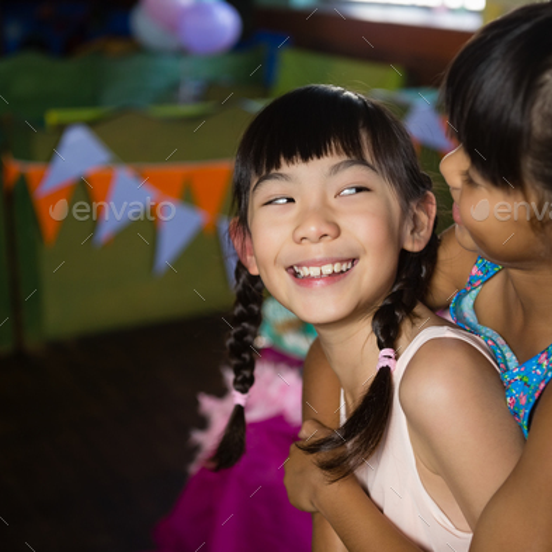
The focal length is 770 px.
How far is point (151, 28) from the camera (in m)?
4.699
